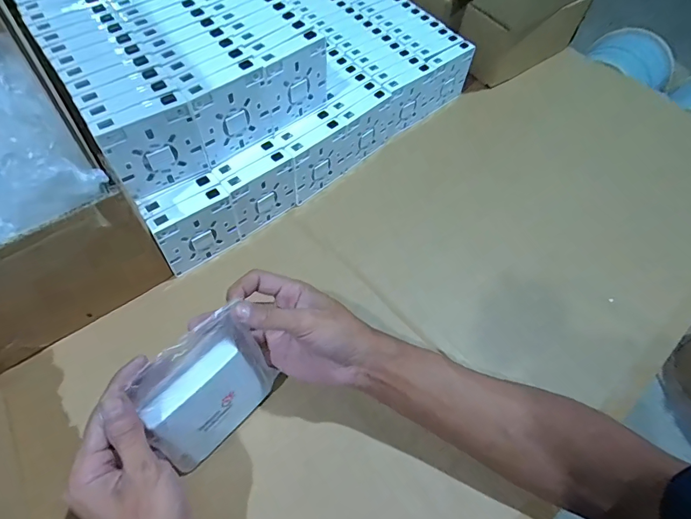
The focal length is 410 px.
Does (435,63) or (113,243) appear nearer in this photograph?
(113,243)

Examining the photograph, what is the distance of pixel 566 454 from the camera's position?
33.5cm

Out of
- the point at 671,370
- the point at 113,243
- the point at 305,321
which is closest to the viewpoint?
the point at 305,321

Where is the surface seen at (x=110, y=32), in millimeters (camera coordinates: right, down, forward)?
(-242, -234, 424)

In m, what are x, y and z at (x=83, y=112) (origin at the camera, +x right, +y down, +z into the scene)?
(-0.232, -0.130, 0.364)

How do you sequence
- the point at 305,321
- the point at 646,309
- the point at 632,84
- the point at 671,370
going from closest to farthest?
the point at 305,321, the point at 646,309, the point at 632,84, the point at 671,370

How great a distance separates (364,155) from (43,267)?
1.320ft

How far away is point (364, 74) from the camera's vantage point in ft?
1.838

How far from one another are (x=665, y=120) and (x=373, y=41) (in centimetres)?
56.2

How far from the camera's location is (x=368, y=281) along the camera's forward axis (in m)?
0.494

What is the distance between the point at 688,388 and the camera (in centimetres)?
129.3

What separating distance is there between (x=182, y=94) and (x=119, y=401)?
0.886 feet

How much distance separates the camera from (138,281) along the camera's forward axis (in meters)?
0.436

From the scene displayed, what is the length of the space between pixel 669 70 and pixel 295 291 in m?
1.726

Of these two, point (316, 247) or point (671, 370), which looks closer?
point (316, 247)

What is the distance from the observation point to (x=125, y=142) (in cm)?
37.0

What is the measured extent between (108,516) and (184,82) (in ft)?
1.171

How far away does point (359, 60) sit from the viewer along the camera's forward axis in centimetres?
57.5

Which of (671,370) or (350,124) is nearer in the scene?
(350,124)

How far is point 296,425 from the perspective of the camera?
393mm

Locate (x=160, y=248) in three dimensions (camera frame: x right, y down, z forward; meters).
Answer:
(-0.192, -0.011, 0.428)

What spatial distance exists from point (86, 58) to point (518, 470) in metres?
0.544

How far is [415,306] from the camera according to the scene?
18.61 inches
